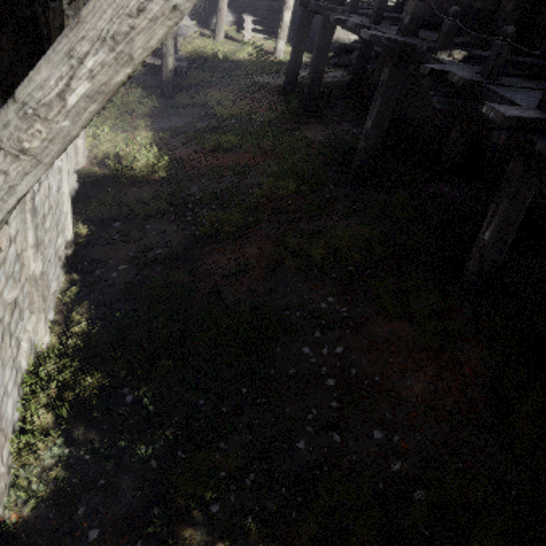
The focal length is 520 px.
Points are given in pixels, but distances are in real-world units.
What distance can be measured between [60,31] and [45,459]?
7.16 meters

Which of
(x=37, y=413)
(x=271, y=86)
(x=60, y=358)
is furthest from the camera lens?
(x=271, y=86)

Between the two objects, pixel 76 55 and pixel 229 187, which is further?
pixel 229 187

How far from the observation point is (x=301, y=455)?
5.88 meters

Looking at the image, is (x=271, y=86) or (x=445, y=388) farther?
(x=271, y=86)

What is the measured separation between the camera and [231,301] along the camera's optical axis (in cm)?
764

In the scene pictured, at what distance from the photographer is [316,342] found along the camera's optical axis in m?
7.06

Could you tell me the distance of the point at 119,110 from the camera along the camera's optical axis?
15.8 meters

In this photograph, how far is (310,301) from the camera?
7.76m

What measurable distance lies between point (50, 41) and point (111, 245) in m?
3.84

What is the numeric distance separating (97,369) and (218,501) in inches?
91.6

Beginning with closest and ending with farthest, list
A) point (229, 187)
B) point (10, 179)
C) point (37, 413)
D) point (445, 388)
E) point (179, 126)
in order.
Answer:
point (10, 179), point (445, 388), point (37, 413), point (229, 187), point (179, 126)

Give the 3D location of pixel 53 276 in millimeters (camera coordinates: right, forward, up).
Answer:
(-3435, 8163, -9)

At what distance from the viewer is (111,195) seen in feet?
36.0

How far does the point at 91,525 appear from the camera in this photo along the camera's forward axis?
5.65 metres

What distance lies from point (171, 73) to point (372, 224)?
1075 cm

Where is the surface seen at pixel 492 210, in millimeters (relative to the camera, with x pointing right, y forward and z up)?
(3089, 7184, 915)

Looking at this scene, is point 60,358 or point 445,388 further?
point 60,358

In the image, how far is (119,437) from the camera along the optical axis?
6402 mm

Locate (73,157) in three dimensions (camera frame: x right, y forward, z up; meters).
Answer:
(-4.15, 10.55, 2.45)

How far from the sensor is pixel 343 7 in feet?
40.4

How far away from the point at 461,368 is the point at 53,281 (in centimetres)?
606

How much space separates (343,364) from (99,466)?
10.2ft
